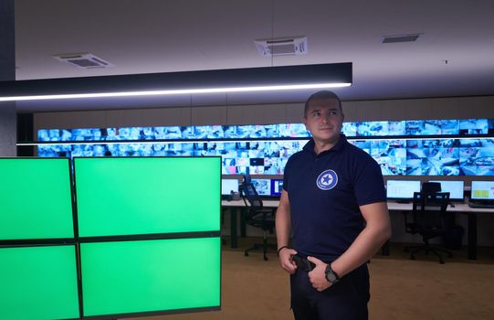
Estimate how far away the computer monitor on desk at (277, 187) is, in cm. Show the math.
Edge pixels: (276, 179), (276, 196)
Actual size ≈ 32.6 cm
Size in pixels = 196 − 179 = 17 px
Focal length ≈ 370 px
Depth = focal length × actual size / size in pixels = 370 × 32.6 / 17 = 709.5 cm
